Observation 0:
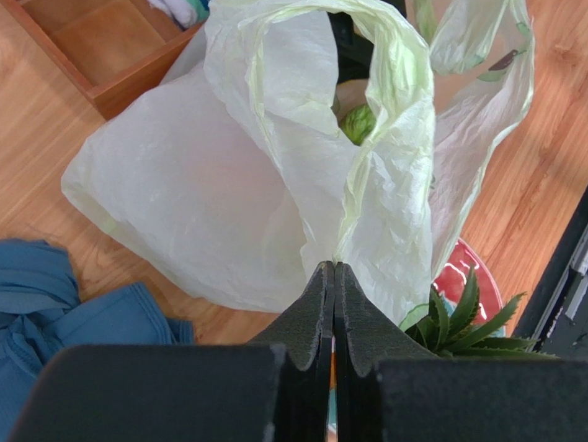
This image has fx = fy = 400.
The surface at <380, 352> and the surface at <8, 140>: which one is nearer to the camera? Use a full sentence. From the camera's viewpoint, the closer of the surface at <380, 352> and the surface at <8, 140> is the surface at <380, 352>.
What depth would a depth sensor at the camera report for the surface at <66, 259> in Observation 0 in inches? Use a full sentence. In camera coordinates, the surface at <66, 259> in Observation 0 has a depth of 13.4 inches.
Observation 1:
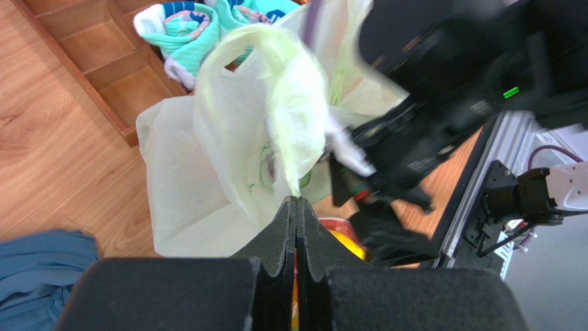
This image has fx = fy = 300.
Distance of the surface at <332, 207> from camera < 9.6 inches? no
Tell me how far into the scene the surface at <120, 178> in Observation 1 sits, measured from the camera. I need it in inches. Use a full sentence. The z-distance from the camera to the surface at <120, 178> in Observation 1 is 14.7 inches.
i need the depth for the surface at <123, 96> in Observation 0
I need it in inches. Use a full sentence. By my estimate, the surface at <123, 96> in Observation 0 is 14.1 inches from the camera.
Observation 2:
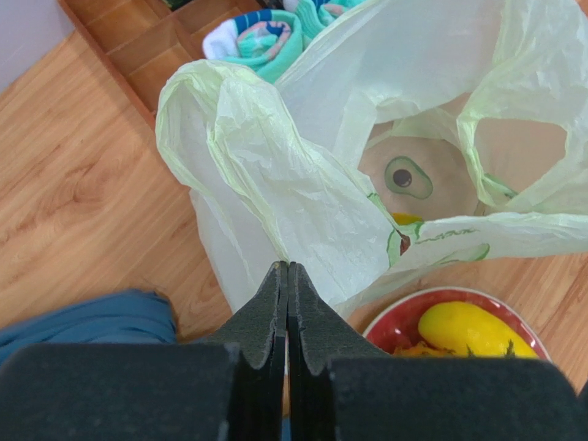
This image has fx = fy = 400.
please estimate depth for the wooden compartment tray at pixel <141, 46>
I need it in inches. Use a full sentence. The wooden compartment tray at pixel <141, 46> lies at roughly 17.2 inches from the camera.
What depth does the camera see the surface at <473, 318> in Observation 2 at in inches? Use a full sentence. The estimated depth of the surface at <473, 318> in Observation 2 from the camera is 15.2 inches.
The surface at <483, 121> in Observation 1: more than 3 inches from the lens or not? yes
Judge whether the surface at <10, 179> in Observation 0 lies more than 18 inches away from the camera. no
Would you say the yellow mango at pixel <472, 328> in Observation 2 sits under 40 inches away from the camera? yes
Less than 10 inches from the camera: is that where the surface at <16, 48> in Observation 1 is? no
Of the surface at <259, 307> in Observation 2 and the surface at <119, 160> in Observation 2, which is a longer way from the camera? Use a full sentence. Comparing the surface at <119, 160> in Observation 2 and the surface at <259, 307> in Observation 2, the more distant object is the surface at <119, 160> in Observation 2.
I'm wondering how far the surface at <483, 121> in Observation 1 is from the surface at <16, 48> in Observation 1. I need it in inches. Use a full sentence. Measured in 3D, the distance from the surface at <16, 48> in Observation 1 to the surface at <483, 121> in Observation 1 is 20.4 inches.
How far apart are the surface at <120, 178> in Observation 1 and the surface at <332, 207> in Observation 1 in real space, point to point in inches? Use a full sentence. The surface at <332, 207> in Observation 1 lies at a distance from the surface at <120, 178> in Observation 1 of about 11.6 inches.
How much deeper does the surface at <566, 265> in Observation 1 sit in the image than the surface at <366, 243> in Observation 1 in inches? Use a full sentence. The extra depth of the surface at <566, 265> in Observation 1 over the surface at <366, 243> in Observation 1 is 16.4 inches.
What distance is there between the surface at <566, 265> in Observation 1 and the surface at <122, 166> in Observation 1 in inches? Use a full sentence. The segment joining the surface at <566, 265> in Observation 1 and the surface at <122, 166> in Observation 1 has a length of 33.2 inches.
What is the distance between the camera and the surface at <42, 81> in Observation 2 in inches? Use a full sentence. The distance between the lens and the surface at <42, 81> in Observation 2 is 17.8 inches.
